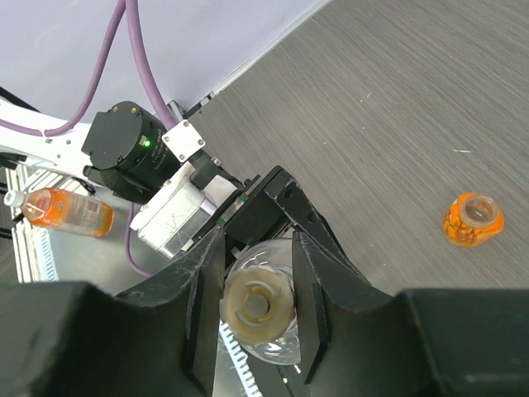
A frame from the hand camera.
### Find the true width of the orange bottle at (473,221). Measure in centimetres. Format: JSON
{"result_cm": 7.5}

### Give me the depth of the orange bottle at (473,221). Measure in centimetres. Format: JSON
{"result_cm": 38.0}

